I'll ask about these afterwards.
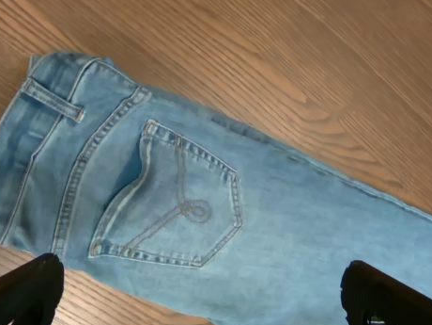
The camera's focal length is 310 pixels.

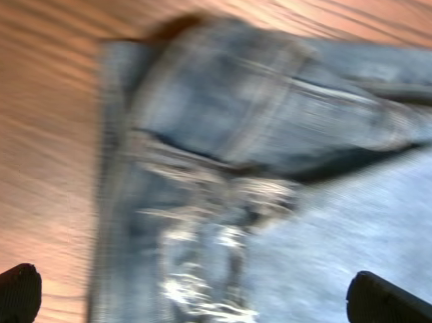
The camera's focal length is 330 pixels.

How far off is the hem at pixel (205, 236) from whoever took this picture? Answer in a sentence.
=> The hem at pixel (205, 236) sits 208 mm from the camera.
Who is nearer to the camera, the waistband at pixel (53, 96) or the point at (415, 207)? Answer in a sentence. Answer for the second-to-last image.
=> Of the waistband at pixel (53, 96) and the point at (415, 207), the one in front from the camera's view is the waistband at pixel (53, 96).
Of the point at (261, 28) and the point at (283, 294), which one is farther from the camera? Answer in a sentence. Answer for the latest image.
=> Of the two, the point at (283, 294) and the point at (261, 28), the farther is the point at (283, 294).
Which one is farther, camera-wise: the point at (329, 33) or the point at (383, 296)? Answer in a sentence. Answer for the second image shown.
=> Out of the point at (329, 33) and the point at (383, 296), the one further from the camera is the point at (329, 33).
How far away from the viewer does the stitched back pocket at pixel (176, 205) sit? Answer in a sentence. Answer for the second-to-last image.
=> The stitched back pocket at pixel (176, 205) lies at roughly 341 mm from the camera.
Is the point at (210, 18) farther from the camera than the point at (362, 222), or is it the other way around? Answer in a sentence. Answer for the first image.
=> Comparing the point at (362, 222) and the point at (210, 18), the more distant object is the point at (362, 222).
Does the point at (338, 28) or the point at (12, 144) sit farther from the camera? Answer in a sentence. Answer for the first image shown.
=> Between the point at (338, 28) and the point at (12, 144), the object deeper in the scene is the point at (338, 28).
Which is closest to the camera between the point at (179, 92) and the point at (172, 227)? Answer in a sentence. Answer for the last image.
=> Between the point at (179, 92) and the point at (172, 227), the one closer to the camera is the point at (179, 92).
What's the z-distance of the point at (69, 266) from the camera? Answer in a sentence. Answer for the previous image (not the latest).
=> The estimated depth of the point at (69, 266) from the camera is 313 mm.
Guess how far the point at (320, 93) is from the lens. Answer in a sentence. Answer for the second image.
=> The depth at the point at (320, 93) is 183 mm.
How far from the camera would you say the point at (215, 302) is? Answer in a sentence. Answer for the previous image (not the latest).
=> The estimated depth of the point at (215, 302) from the camera is 358 mm.
